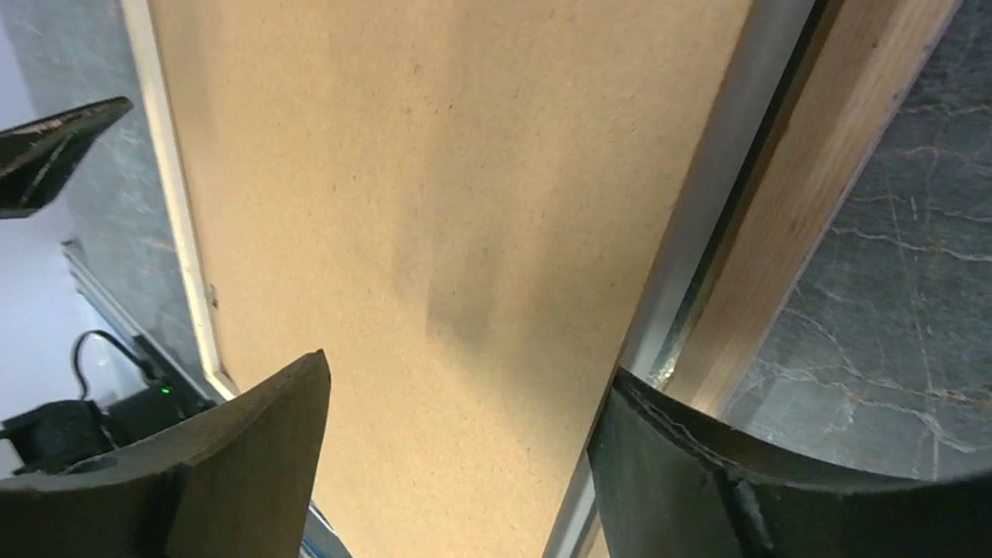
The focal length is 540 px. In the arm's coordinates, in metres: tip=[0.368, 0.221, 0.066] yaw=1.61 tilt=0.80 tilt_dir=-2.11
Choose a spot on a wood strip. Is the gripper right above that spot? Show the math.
Wood strip: at (868, 68)
Going straight down, the gripper lands at: (505, 329)
Offset right in the image ≈ 0.068 m
Offset up in the image ≈ 0.075 m
Image right, in the arm's axes = (cos(yaw), sin(yaw)) = (cos(1.61), sin(1.61)) = (-0.039, 0.999)
Image up, in the arm's axes = (-sin(yaw), cos(yaw)) = (-0.999, -0.039)
Move = offset right × image right + offset up × image up = 0.068 × (-0.039, 0.999) + 0.075 × (-0.999, -0.039) = (-0.078, 0.065) m
Target = tip + move = (0.368, 0.221) + (-0.078, 0.065) = (0.290, 0.286) m
Distance to move = √((-0.078)² + 0.065²) = 0.102 m
Lined up (within 0.02 m)? 0.102 ≥ 0.02, so no
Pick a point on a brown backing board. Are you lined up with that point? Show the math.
Brown backing board: at (435, 147)
Going straight down, the gripper lands at: (505, 329)
Offset right in the image ≈ -0.032 m
Offset up in the image ≈ 0.049 m
Image right, in the arm's axes = (cos(yaw), sin(yaw)) = (cos(1.61), sin(1.61)) = (-0.039, 0.999)
Image up, in the arm's axes = (-sin(yaw), cos(yaw)) = (-0.999, -0.039)
Move = offset right × image right + offset up × image up = -0.032 × (-0.039, 0.999) + 0.049 × (-0.999, -0.039) = (-0.048, -0.034) m
Target = tip + move = (0.368, 0.221) + (-0.048, -0.034) = (0.320, 0.187) m
Distance to move = √((-0.048)² + (-0.034)²) = 0.059 m
Lined up (within 0.02 m)? 0.059 ≥ 0.02, so no
